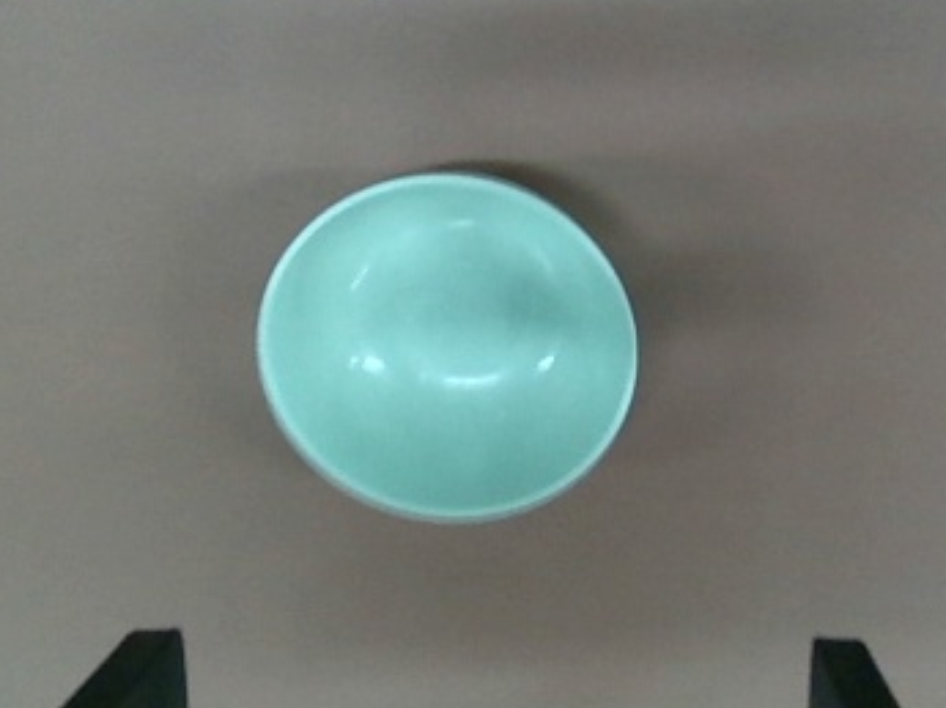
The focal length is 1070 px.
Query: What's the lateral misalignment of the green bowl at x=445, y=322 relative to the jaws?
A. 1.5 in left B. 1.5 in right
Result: A. 1.5 in left
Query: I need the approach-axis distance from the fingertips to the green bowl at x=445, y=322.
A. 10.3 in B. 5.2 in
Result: A. 10.3 in
